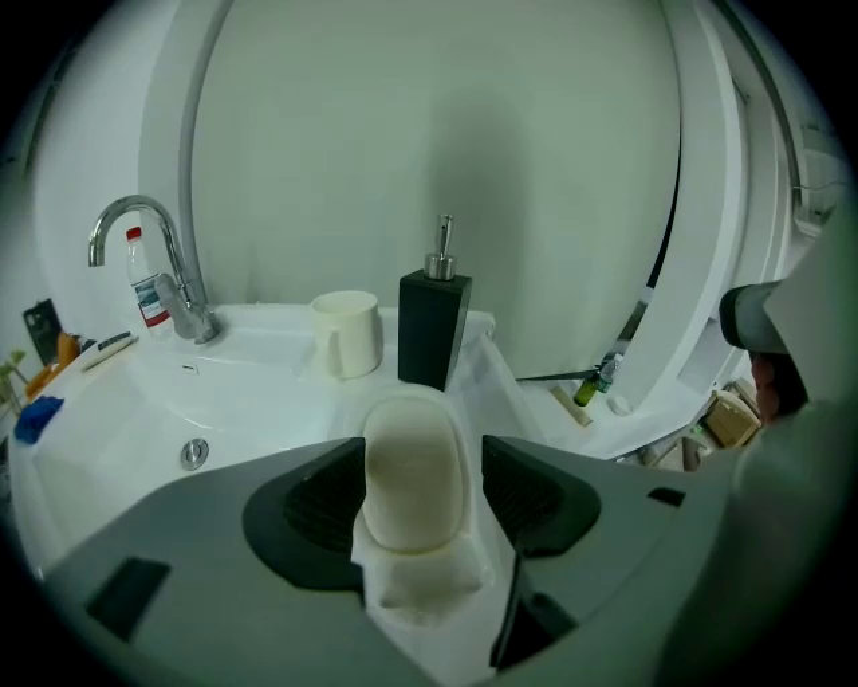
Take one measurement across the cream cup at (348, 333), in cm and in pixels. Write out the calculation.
Physical size: about 12.1 cm
Edges: (342, 291), (355, 378)
Size in pixels = sqrt((355 - 342)^2 + (378 - 291)^2) = 88 px
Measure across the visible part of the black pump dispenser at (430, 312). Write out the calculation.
Physical size: about 19.0 cm
Edges: (419, 383), (447, 215)
Size in pixels = sqrt((447 - 419)^2 + (383 - 215)^2) = 170 px
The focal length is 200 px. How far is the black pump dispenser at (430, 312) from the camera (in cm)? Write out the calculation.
Distance from the camera = focal length * physical size / size in pixels = 200 * 19.0 / 170 = 22.4 cm
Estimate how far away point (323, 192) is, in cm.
38.0
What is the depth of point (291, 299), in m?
0.501
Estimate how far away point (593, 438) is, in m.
0.583
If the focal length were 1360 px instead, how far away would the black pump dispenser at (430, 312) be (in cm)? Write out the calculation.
Distance from the camera = focal length * physical size / size in pixels = 1360 * 19.0 / 170 = 152.0 cm
